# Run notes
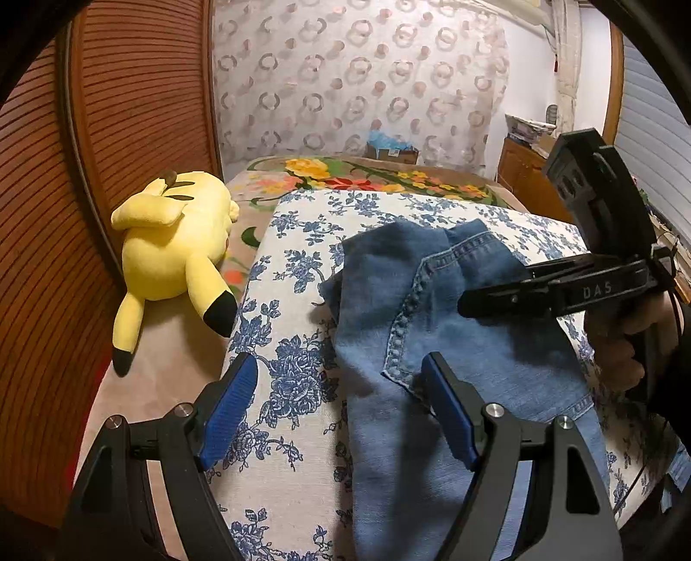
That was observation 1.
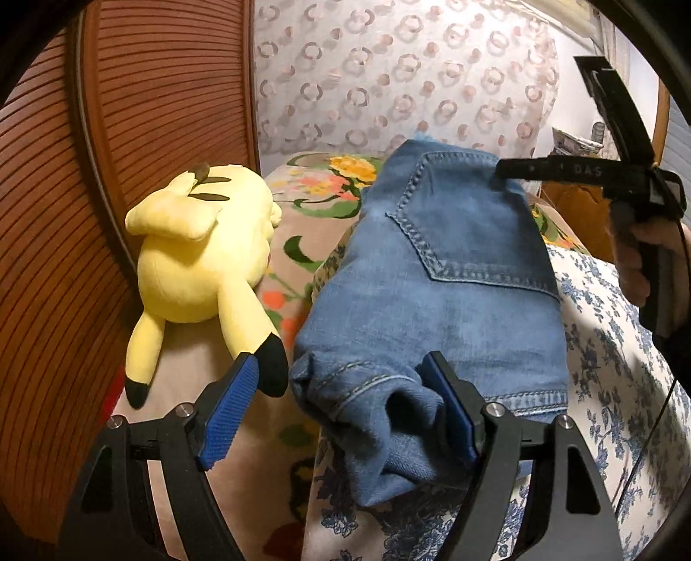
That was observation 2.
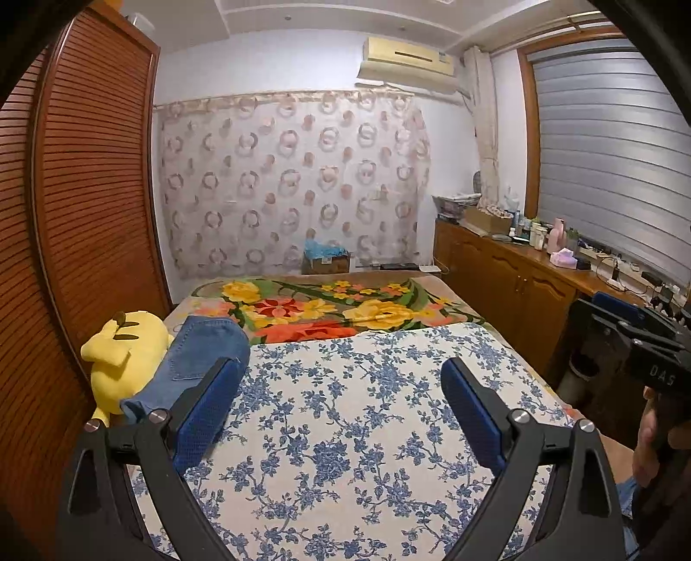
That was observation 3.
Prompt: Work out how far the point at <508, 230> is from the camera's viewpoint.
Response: Approx. 156.1cm

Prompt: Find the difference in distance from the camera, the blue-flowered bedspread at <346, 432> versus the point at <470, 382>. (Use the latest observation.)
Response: Approx. 22.8cm

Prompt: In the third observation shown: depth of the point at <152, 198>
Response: Approx. 98.5cm

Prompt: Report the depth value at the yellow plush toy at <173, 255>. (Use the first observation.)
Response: Approx. 37.8cm

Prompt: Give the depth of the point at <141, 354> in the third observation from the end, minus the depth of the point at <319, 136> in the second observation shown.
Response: -127.1cm

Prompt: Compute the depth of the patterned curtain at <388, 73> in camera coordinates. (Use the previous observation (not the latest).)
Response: Approx. 127.9cm

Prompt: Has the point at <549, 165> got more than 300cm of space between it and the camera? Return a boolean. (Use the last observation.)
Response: False

